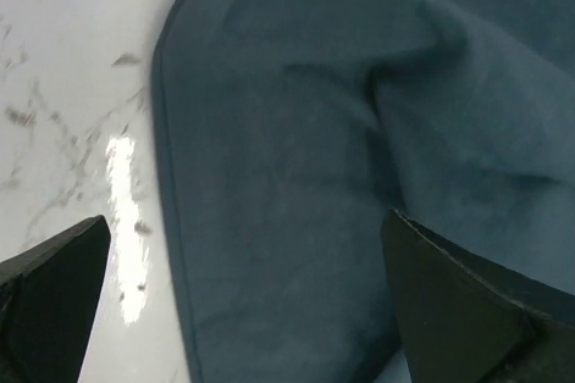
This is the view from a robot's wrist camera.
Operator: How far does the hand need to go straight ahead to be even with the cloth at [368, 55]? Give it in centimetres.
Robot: Approximately 11.5 cm
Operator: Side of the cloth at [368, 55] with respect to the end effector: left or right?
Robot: Right
